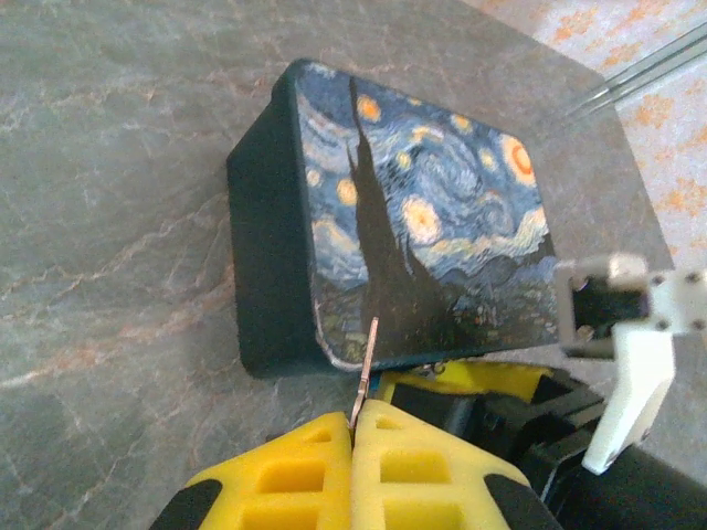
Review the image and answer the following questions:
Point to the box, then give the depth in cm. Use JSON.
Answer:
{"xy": [420, 210], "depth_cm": 19.5}

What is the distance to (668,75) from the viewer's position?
0.64 metres

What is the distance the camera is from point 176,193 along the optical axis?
210mm

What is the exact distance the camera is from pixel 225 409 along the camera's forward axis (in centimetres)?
19.4

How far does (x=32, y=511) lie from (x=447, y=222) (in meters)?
0.20

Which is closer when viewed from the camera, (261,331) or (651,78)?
(261,331)

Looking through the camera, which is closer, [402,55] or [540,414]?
[540,414]

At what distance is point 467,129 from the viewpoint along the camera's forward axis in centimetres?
23.8

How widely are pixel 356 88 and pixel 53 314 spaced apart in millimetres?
155

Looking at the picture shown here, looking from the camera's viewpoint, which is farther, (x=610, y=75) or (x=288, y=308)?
(x=610, y=75)

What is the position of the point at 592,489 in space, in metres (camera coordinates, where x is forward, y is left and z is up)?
(0.148, -0.084, -0.077)

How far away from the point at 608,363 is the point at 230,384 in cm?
37.2

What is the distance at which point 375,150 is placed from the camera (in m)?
0.19

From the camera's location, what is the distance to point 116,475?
0.537ft

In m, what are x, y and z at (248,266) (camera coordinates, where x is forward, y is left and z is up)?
(0.200, 0.046, 0.000)

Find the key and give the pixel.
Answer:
(368,356)

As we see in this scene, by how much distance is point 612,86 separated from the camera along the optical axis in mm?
681

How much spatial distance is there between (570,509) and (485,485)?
0.386 ft

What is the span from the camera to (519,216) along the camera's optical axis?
24.6cm
